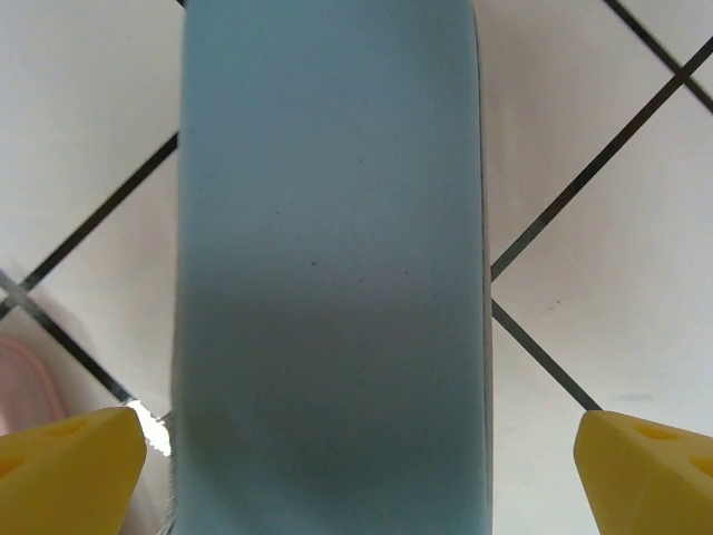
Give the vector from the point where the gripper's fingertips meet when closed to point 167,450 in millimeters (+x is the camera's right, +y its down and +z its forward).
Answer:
(-59, 22, 42)

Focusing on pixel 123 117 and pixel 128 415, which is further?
pixel 123 117

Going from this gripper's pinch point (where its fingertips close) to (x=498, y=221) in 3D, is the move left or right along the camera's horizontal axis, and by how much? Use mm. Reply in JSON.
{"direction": "right", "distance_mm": 45}

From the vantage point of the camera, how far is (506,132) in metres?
0.14

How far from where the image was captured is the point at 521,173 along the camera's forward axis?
0.14 meters

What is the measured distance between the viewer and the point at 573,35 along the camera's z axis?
0.469ft

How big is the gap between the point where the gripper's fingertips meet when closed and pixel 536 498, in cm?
8.4

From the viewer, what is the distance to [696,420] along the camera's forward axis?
14.4cm

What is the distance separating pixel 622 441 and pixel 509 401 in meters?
0.06

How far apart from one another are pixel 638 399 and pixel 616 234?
0.05 metres

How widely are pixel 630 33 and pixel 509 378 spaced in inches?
4.73

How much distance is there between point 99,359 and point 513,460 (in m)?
0.13

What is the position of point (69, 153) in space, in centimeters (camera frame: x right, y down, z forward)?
(-8.8, -3.6, 13.5)

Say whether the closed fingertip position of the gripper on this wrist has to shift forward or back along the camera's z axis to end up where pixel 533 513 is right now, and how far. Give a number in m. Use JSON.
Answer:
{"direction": "forward", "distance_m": 0.047}

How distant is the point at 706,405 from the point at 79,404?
20.1 centimetres

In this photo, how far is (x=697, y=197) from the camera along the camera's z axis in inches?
5.69

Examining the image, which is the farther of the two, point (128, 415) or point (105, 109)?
point (105, 109)

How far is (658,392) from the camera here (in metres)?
0.14

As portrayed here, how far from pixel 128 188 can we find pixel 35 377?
0.06m

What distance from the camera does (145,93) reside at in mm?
136

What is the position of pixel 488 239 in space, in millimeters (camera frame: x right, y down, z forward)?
(42, -10, 138)

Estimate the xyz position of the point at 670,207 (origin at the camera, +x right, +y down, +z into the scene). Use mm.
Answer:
(104, -21, 144)

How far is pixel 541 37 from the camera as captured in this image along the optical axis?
143mm

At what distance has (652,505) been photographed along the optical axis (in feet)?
0.23
